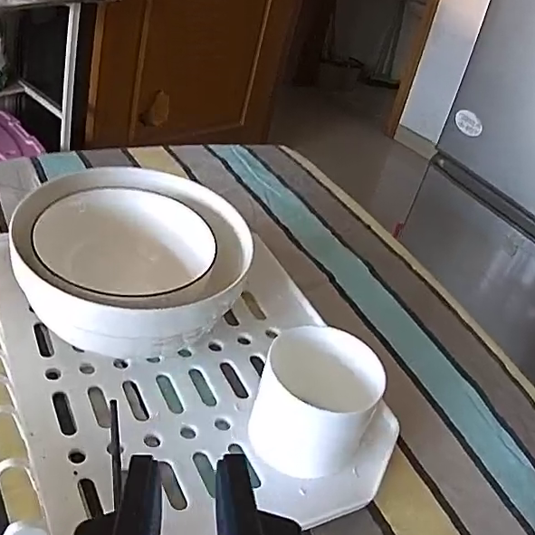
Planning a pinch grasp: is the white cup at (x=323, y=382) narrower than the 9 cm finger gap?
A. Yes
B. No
A.
